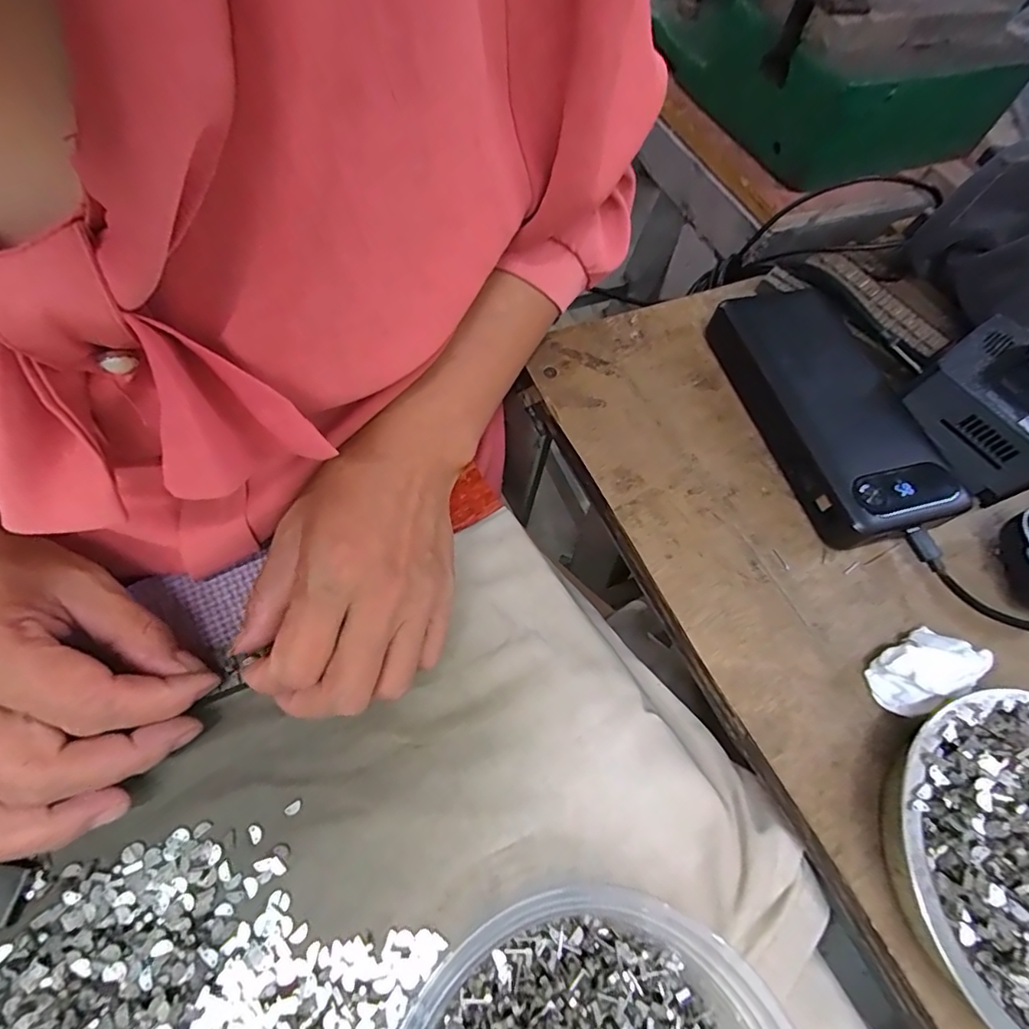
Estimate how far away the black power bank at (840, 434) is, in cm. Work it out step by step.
Opposite edges: (739, 297), (903, 532)
Actual size: about 15.5 cm
Size in pixels = sqrt((903 - 739)^2 + (532 - 297)^2) = 287 px
Focal length: about 520 px
Distance = focal length * actual size / size in pixels = 520 * 15.5 / 287 = 28.1 cm
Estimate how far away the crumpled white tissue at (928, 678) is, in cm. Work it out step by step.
Opposite edges: (881, 707), (989, 650)
Actual size: about 5.2 cm
Size in pixels = sqrt((989 - 881)^2 + (707 - 650)^2) = 122 px
Distance = focal length * actual size / size in pixels = 520 * 5.2 / 122 = 22.2 cm
